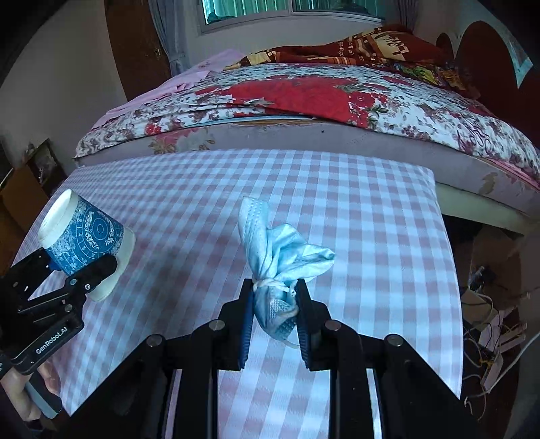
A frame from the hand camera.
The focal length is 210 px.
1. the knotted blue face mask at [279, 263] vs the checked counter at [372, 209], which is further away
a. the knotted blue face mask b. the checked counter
b.
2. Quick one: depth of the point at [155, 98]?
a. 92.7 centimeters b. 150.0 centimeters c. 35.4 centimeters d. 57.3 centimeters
d.
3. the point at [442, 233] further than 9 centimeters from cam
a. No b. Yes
b.
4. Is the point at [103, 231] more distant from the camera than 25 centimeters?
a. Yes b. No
b.
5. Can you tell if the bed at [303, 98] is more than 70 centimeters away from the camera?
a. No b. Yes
a.
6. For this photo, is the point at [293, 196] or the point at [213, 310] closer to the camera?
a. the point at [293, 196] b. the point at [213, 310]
b.
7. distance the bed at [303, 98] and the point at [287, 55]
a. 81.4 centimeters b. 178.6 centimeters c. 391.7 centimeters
a.
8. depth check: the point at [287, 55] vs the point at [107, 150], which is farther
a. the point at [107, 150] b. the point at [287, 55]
b.
